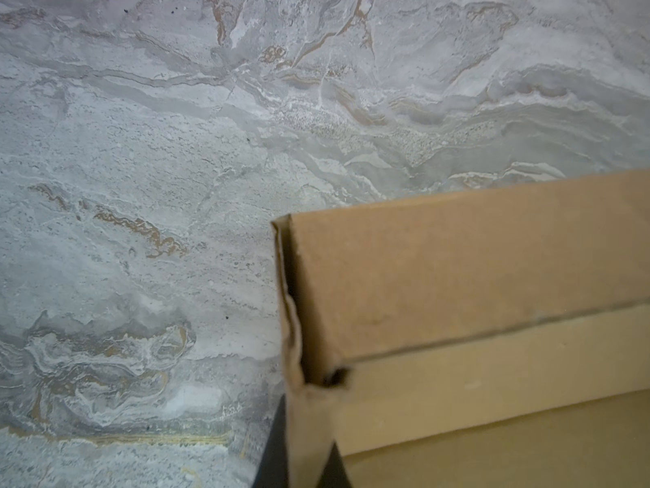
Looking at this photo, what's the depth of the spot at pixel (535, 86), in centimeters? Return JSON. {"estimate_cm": 27.3}
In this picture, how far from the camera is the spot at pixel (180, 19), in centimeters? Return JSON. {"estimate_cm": 23.9}
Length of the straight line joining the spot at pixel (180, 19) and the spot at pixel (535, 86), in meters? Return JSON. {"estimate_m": 0.327}
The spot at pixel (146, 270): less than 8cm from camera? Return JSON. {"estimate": false}
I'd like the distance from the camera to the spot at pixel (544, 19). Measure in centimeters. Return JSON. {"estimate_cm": 29.9}
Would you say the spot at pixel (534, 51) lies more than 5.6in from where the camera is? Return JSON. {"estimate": true}
